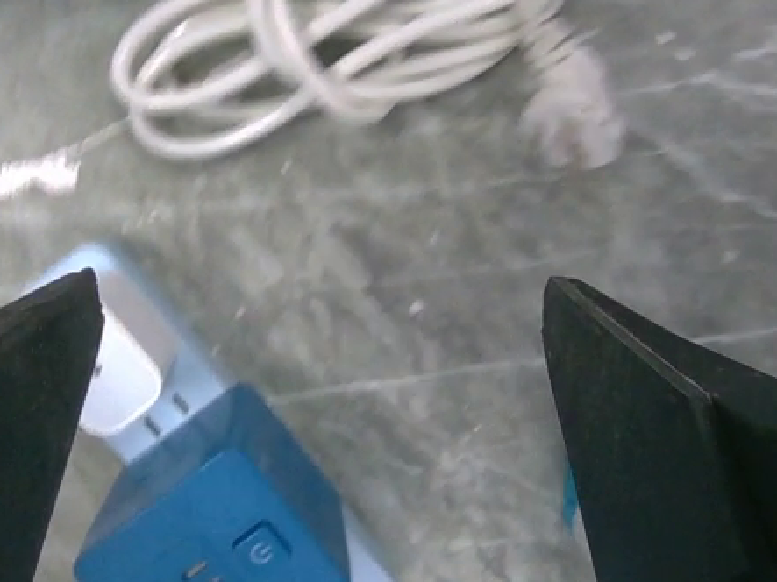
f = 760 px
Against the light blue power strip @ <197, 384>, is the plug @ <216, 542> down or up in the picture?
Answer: down
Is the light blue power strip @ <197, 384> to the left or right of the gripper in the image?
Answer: left
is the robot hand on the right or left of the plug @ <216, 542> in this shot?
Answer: right
